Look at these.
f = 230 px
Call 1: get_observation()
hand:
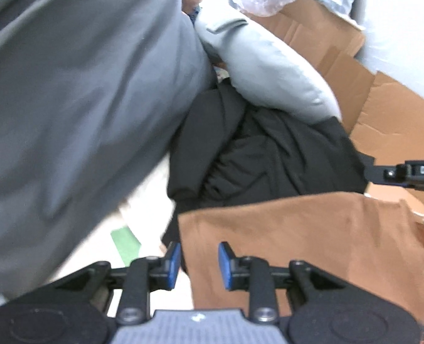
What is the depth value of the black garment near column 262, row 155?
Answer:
10.3 in
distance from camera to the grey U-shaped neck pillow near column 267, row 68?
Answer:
9.5 in
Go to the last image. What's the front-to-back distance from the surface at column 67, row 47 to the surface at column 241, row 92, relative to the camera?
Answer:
5.4 in
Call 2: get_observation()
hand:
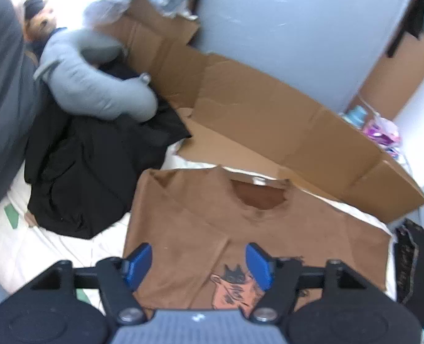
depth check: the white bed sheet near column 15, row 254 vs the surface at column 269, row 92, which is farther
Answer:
The surface at column 269, row 92
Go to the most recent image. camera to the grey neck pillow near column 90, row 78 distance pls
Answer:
12.7 in
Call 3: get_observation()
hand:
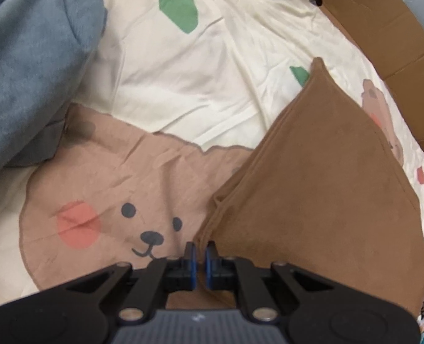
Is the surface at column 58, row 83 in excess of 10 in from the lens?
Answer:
No
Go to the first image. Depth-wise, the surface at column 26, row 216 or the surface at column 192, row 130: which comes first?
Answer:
The surface at column 26, row 216
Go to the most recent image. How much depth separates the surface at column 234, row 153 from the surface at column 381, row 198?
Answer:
2.6 in
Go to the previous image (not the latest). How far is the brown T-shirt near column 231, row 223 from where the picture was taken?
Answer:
17.7 in
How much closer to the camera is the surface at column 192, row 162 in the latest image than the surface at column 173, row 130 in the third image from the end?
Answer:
2.3 in
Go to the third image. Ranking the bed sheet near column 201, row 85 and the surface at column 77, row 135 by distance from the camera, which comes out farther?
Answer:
The bed sheet near column 201, row 85
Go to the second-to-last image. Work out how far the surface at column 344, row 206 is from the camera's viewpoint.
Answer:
23.2 in
